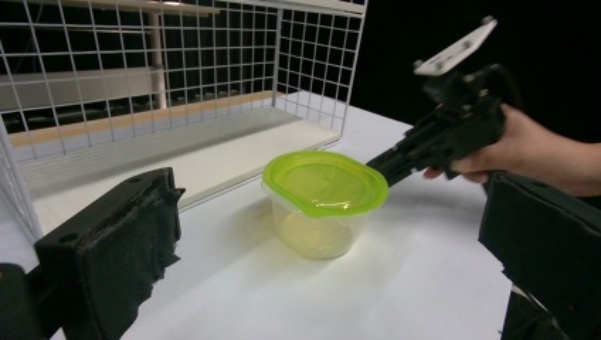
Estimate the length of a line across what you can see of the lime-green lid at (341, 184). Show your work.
Real size ≈ 10.6 cm
Edge pixels: (265, 184), (387, 184)
Apparent size = 387 - 265 = 122 px
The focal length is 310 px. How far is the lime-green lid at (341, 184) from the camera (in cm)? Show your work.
Depth = focal length × real size / apparent size = 310 × 10.6 / 122 = 26.9 cm
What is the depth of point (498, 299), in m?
0.25
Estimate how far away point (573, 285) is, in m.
0.07
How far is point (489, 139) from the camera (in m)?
0.28
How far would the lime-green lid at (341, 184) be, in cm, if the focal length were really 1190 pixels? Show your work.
Depth = focal length × real size / apparent size = 1190 × 10.6 / 122 = 103.4 cm
